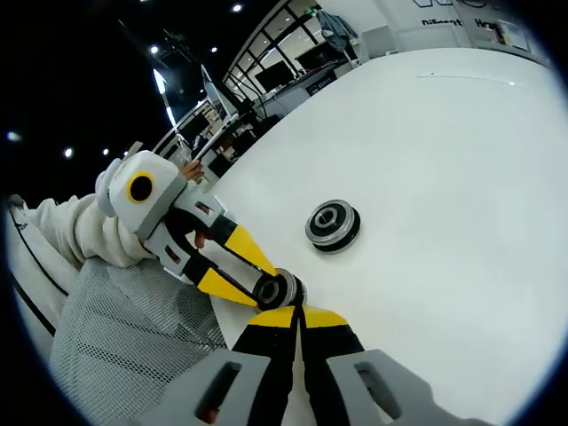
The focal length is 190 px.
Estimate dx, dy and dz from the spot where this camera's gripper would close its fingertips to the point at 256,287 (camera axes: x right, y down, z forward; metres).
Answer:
(-0.033, -0.006, 0.017)

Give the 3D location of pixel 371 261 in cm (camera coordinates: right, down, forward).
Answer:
(5.4, 3.0, 12.0)

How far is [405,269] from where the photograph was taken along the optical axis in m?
0.101

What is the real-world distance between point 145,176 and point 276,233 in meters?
0.147

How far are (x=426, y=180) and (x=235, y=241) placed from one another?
165mm

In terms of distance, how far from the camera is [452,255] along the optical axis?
0.084 meters

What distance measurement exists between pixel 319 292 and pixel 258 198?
0.647 ft

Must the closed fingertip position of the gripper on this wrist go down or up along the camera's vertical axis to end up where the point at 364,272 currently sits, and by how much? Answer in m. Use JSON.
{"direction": "up", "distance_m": 0.025}

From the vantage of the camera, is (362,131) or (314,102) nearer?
(362,131)

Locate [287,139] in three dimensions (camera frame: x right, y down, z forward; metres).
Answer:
(-0.011, -0.180, 0.405)

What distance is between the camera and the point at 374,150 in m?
0.195

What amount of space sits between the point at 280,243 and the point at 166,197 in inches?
4.86

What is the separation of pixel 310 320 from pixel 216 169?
4.086 meters

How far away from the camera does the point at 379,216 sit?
0.457ft

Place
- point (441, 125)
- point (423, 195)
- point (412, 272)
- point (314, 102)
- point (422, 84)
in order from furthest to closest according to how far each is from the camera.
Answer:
point (314, 102) > point (422, 84) > point (441, 125) > point (423, 195) > point (412, 272)

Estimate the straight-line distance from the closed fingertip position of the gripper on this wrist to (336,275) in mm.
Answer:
35

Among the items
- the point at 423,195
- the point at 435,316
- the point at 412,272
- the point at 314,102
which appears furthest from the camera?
the point at 314,102

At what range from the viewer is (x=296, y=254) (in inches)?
6.60

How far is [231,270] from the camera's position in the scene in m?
0.214

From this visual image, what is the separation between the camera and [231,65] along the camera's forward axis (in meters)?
3.545

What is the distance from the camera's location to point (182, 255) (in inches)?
5.59

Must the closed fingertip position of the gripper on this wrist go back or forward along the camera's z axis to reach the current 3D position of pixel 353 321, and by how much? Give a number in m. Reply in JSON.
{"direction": "back", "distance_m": 0.025}

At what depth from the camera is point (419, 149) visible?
0.152 meters

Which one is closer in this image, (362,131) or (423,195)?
(423,195)

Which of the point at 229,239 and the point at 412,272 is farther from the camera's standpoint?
the point at 229,239

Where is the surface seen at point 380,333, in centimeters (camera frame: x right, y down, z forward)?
(5.1, 6.6, 8.6)

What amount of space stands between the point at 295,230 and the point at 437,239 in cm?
13.0
